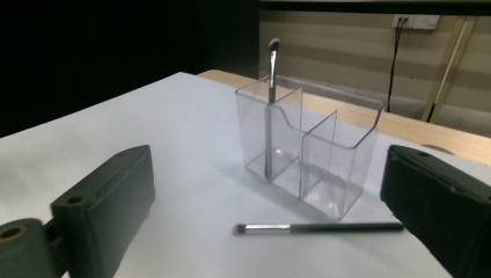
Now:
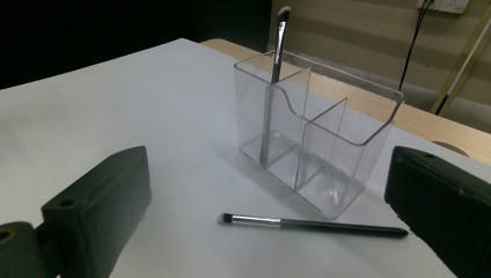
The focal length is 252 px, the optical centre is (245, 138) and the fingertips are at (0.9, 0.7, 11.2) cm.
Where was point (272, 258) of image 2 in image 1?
[285, 260]
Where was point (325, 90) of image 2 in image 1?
[317, 107]
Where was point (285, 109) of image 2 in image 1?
[283, 125]
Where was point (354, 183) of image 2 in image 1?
[352, 186]
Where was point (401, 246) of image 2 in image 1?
[401, 238]
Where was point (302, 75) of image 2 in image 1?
[295, 95]
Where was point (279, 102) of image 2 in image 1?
[278, 120]
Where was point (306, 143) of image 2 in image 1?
[305, 154]
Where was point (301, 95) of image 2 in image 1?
[296, 112]
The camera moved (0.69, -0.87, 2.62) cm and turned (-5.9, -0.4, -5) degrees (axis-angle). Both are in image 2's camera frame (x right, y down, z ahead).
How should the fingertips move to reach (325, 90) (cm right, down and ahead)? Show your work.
Match in image 1: (317, 107)
Lens distortion: small
Corrected for the turn = (317, 107) rotated by (5.9, 0.4, 5) degrees = (324, 87)
Shift in y = 87 - 90 = -3 px, too small to triangulate
Depth by eye ≈ 22.7 cm
Right of the camera = (x - centre x) * depth / focal length = (325 - 245) * 22.7 / 252 = 7.2 cm
Down from the camera = (y - centre y) * depth / focal length = (90 - 138) * 22.7 / 252 = -4.3 cm
From the fingertips = (right, down, depth) - fingertips = (7.2, -4.3, 22.7) - (0.9, 0.7, 11.2) = (6.3, -5.0, 11.5) cm
Between the fingers? no
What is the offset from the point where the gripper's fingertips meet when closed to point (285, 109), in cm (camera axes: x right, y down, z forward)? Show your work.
Match in image 1: (283, 125)
Lens distortion: small
Corrected for the turn = (283, 125) rotated by (5.9, 0.4, 5) degrees = (287, 102)
Shift in y = 102 - 109 = -7 px, too small to triangulate
Depth by eye ≈ 19.5 cm
Right of the camera = (x - centre x) * depth / focal length = (285 - 245) * 19.5 / 252 = 3.1 cm
Down from the camera = (y - centre y) * depth / focal length = (109 - 138) * 19.5 / 252 = -2.2 cm
From the fingertips = (right, down, depth) - fingertips = (3.1, -2.2, 19.5) - (0.9, 0.7, 11.2) = (2.2, -2.9, 8.3) cm
Between the fingers? no
